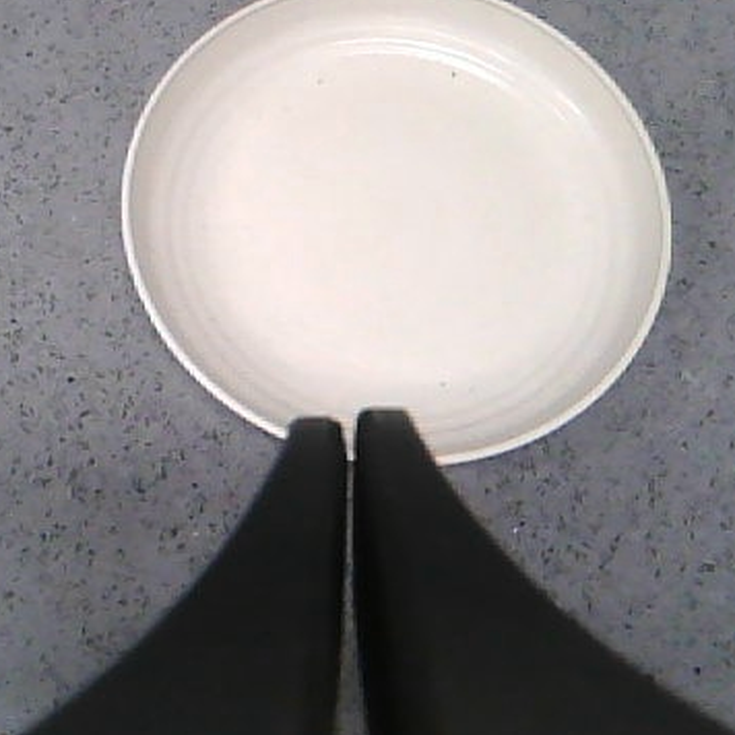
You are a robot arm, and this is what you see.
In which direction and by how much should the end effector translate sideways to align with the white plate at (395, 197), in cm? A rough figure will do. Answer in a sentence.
The lateral move that lines the hand up with the white plate at (395, 197) is 2 cm to the right.
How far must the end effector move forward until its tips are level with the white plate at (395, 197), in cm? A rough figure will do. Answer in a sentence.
The approach depth from the fingertips to the white plate at (395, 197) is about 26 cm.
